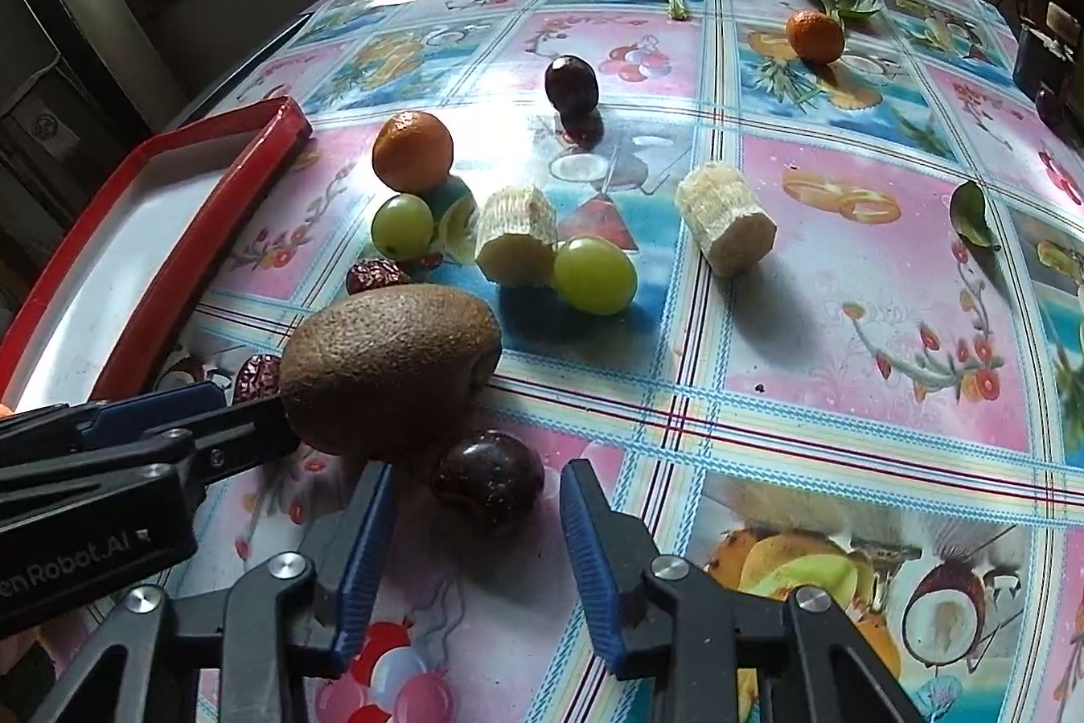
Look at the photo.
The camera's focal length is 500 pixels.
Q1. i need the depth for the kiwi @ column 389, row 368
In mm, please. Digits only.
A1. 119

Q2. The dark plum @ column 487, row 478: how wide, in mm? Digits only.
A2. 24

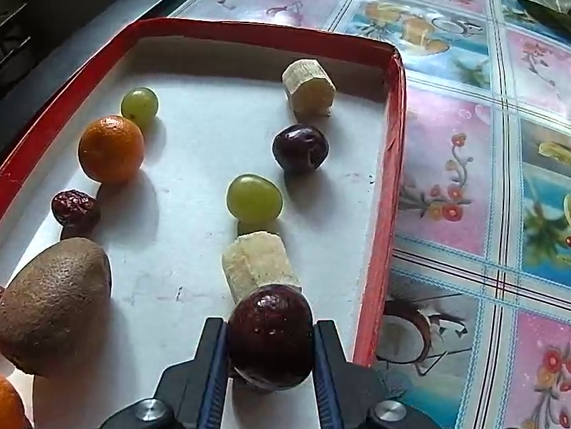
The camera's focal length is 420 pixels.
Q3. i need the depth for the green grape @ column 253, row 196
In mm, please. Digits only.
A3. 189

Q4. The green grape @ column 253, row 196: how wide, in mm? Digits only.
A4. 26

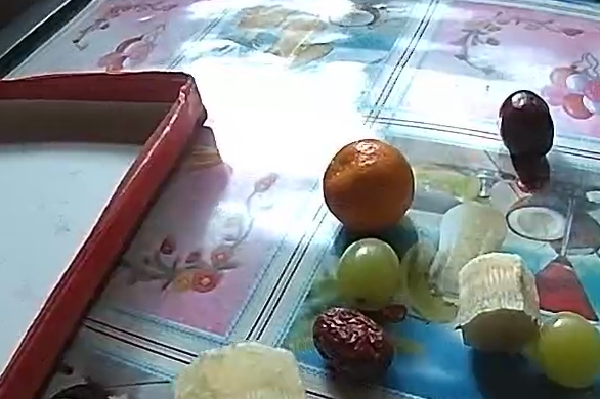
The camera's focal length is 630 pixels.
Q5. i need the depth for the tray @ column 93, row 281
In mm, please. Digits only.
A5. 251

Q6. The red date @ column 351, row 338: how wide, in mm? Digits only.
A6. 27

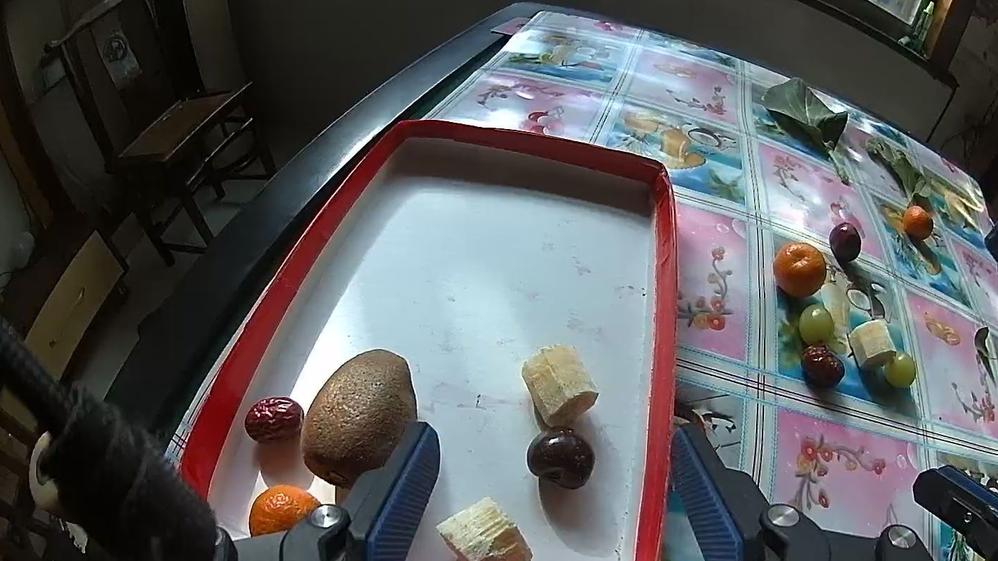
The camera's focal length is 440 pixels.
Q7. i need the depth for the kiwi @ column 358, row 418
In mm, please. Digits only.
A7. 147

